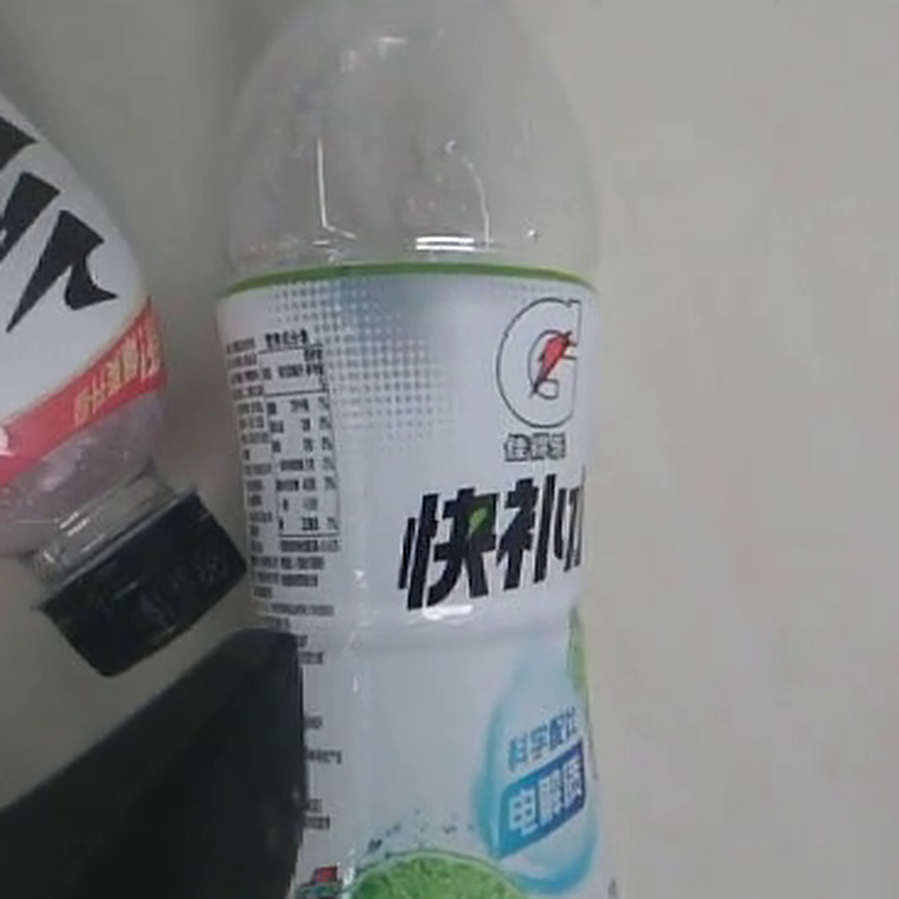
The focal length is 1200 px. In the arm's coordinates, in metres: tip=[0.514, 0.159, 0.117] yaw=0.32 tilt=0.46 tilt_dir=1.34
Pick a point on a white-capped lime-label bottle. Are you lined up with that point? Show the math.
White-capped lime-label bottle: pixel (433, 555)
Spot straight below the gripper: (491, 602)
Offset right in the image ≈ -0.010 m
Offset up in the image ≈ 0.008 m
Image right, in the arm's axes = (cos(yaw), sin(yaw)) = (cos(0.32), sin(0.32)) = (0.949, 0.315)
Image up, in the arm's axes = (-sin(yaw), cos(yaw)) = (-0.315, 0.949)
Move = offset right × image right + offset up × image up = -0.010 × (0.949, 0.315) + 0.008 × (-0.315, 0.949) = (-0.012, 0.004) m
Goal = tip + move = (0.514, 0.159) + (-0.012, 0.004) = (0.502, 0.163) m
Length of the move = √((-0.012)² + 0.004²) = 0.013 m
Lined up (within 0.02 m)? 0.013 < 0.02, so yes
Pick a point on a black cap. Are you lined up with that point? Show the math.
Black cap: pixel (145, 582)
Spot straight below the gripper: (491, 602)
Offset right in the image ≈ -0.055 m
Offset up in the image ≈ 0.002 m
Image right, in the arm's axes = (cos(yaw), sin(yaw)) = (cos(0.32), sin(0.32)) = (0.949, 0.315)
Image up, in the arm's axes = (-sin(yaw), cos(yaw)) = (-0.315, 0.949)
Move = offset right × image right + offset up × image up = -0.055 × (0.949, 0.315) + 0.002 × (-0.315, 0.949) = (-0.053, -0.015) m
Goal = tip + move = (0.514, 0.159) + (-0.053, -0.015) = (0.461, 0.144) m
Length of the move = √((-0.053)² + (-0.015)²) = 0.055 m
Lined up (within 0.02 m)? 0.055 ≥ 0.02, so no
